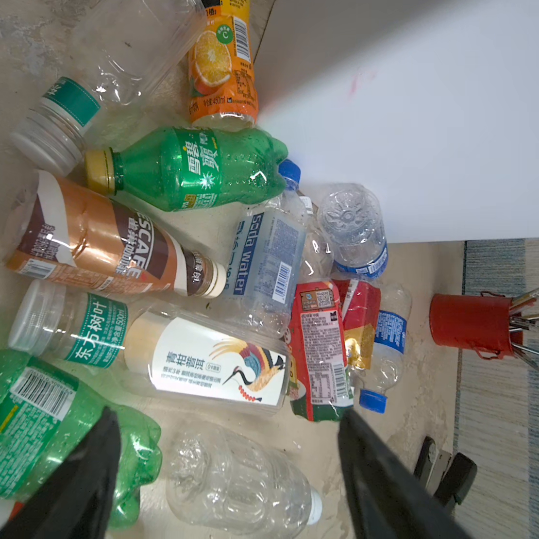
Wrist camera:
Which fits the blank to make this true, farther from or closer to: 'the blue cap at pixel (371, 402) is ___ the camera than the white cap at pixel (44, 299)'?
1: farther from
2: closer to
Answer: 1
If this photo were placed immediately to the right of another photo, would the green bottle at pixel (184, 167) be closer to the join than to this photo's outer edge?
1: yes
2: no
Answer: 1
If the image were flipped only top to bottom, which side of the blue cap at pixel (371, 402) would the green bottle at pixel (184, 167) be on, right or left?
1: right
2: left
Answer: 2
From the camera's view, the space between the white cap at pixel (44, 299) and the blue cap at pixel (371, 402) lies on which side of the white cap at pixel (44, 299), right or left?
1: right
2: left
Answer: 1
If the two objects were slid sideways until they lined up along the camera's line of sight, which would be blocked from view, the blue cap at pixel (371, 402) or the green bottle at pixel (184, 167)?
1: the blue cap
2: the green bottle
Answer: 1
